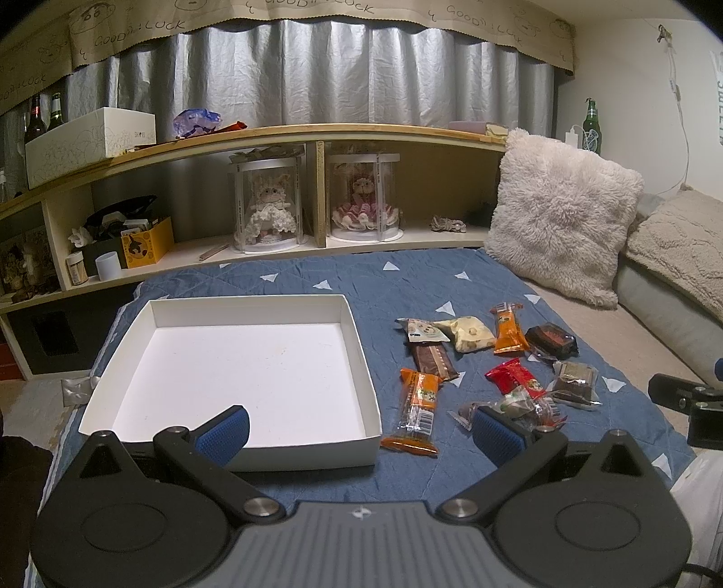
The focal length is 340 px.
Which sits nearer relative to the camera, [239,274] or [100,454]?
[100,454]

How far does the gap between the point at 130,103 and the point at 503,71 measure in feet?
3.916

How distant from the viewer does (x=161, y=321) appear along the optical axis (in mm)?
458

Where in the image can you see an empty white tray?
(362, 344)

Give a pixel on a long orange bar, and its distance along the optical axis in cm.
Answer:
(418, 403), 35.7 cm

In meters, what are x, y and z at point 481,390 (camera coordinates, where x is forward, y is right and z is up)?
(0.411, 0.156, -0.077)

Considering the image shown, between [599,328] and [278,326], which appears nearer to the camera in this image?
[278,326]

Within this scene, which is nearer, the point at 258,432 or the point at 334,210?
the point at 258,432

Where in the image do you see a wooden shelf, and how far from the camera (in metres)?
(280, 136), 0.578 metres

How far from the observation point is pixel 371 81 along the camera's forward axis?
0.799m

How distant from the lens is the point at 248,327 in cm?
48.5

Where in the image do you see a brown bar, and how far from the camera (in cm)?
(433, 360), 44.9 cm

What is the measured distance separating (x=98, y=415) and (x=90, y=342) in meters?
0.611

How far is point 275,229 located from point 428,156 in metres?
0.520

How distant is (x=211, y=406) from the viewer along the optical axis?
0.353 m

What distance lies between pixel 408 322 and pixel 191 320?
32.6cm

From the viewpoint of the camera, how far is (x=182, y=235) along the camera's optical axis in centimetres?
86.2

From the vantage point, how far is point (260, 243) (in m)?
0.717

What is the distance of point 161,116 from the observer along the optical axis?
69.2cm

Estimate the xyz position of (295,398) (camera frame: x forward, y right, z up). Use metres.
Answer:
(0.380, -0.074, -0.078)

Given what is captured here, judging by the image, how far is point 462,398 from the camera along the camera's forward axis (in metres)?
0.399
